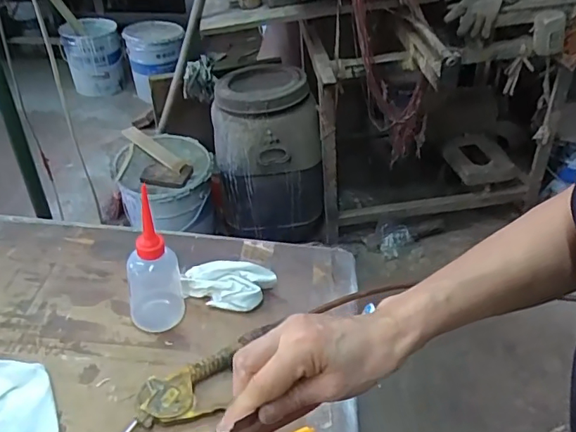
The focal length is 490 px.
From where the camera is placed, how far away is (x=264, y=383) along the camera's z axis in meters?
0.304

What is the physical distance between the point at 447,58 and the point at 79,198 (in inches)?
57.24

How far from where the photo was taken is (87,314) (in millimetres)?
587

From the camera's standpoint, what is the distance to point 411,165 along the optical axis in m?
1.740

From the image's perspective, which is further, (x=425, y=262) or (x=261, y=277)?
(x=425, y=262)

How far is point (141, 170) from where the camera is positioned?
1.463 metres

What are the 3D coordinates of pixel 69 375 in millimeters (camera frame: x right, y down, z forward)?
(-231, 169, 517)

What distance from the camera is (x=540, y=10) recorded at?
117.7 cm

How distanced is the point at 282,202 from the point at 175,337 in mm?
961

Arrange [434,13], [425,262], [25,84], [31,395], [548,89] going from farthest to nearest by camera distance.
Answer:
[25,84], [425,262], [548,89], [434,13], [31,395]

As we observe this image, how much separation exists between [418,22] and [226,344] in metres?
0.907

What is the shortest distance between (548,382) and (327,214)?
0.771 m

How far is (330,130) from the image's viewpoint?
1385 mm

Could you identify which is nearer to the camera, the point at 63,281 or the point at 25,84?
the point at 63,281

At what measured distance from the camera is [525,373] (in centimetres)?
124.6

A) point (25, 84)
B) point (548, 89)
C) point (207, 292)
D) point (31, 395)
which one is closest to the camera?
point (31, 395)

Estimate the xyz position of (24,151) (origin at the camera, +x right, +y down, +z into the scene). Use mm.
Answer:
(-663, -162, 1229)

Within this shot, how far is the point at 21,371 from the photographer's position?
50.4 centimetres

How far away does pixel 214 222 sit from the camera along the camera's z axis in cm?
157.6

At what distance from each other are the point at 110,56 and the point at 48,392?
7.591ft

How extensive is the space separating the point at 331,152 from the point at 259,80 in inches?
11.74

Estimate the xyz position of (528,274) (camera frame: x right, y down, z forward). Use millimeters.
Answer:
(173, 42, 353)

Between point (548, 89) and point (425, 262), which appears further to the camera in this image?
point (425, 262)
